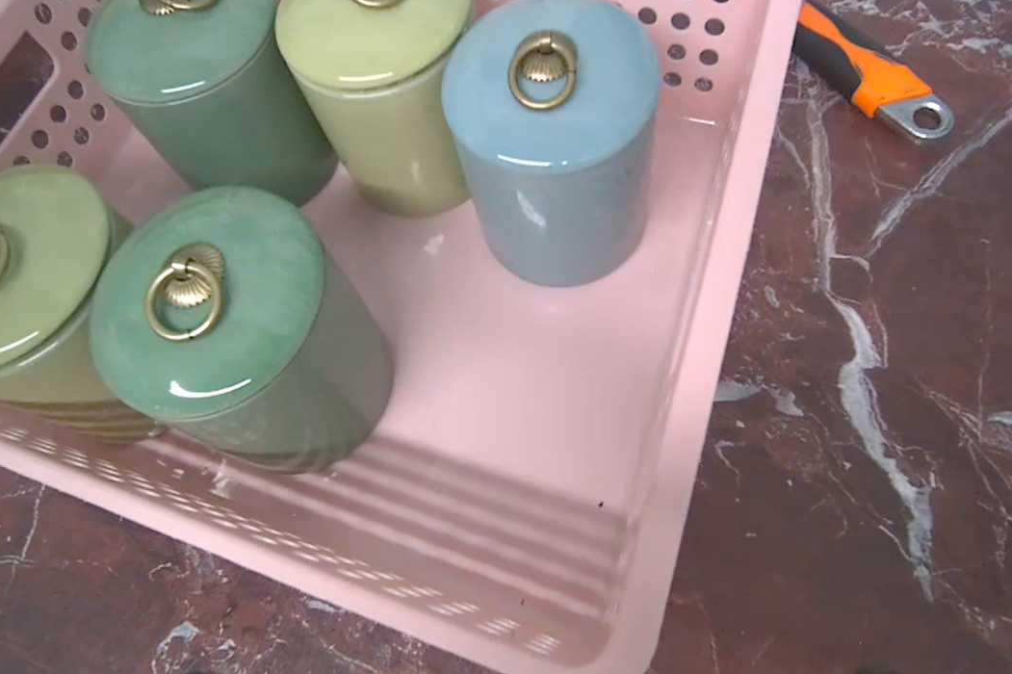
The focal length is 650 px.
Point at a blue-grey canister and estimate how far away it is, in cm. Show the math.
Location: (553, 68)
Edges: (455, 139), (651, 139)
Apparent span = 651 - 455 = 196 px
Real span ≈ 6.9 cm
Depth = focal length · real span / apparent span = 650 · 6.9 / 196 = 22.9 cm
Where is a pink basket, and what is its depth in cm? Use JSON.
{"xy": [495, 526], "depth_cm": 26.1}
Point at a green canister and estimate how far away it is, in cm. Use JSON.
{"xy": [232, 329], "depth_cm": 20.2}
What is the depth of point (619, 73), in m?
0.227
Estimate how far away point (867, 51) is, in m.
0.319
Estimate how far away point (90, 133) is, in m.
0.339
